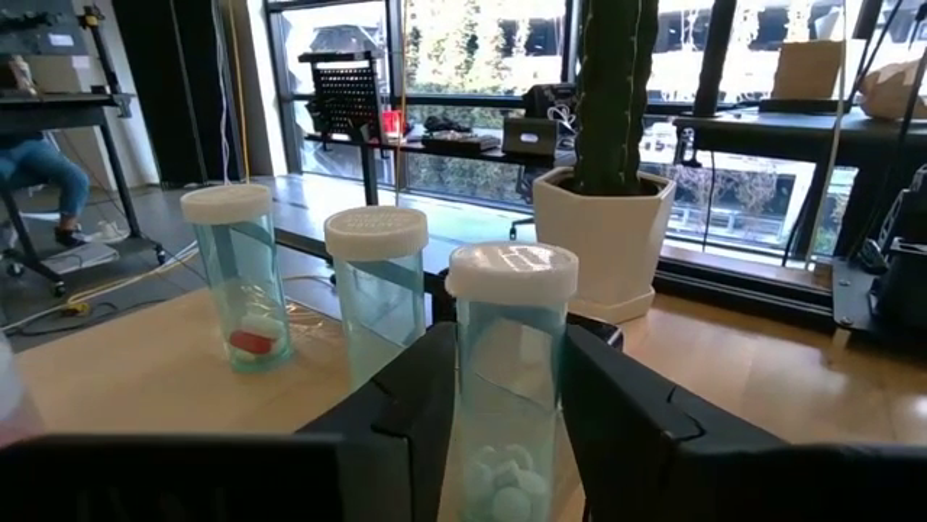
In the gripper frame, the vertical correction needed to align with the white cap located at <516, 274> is 1.0 inches up.
